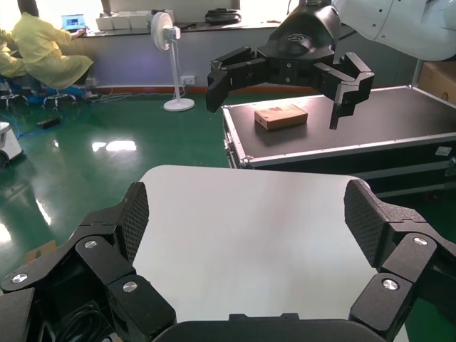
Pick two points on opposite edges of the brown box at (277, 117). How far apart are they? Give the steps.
Physical size ≈ 27.0 cm
Edges: (257, 121), (307, 113)
Size in pixels = √((307 − 257)² + (121 − 113)²) = 51 px
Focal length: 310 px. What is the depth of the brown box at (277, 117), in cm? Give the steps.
Distance = focal length × physical size / size in pixels = 310 × 27.0 / 51 = 164.1 cm
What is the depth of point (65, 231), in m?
1.87
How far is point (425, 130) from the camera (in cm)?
153.4
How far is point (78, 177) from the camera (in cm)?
235.1
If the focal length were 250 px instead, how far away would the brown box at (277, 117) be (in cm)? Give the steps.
Distance = focal length × physical size / size in pixels = 250 × 27.0 / 51 = 132.4 cm
